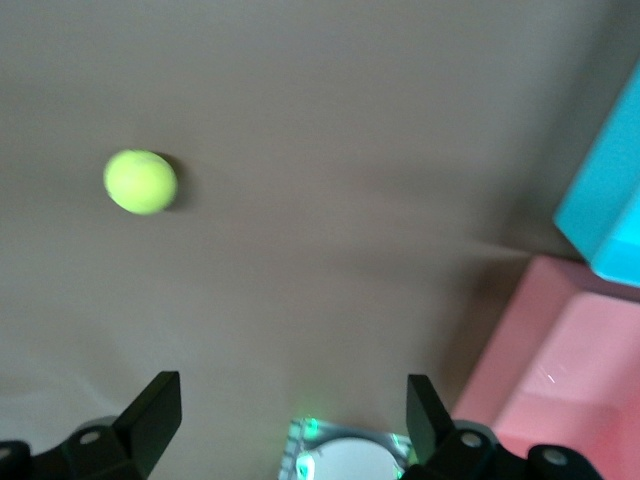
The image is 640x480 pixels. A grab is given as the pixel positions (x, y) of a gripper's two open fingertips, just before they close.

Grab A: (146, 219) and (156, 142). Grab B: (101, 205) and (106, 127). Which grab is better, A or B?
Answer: A

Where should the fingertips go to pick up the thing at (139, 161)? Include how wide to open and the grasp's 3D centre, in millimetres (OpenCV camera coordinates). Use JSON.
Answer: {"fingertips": [[117, 143], [171, 214]], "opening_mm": 87, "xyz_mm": [-187, -65, 405]}

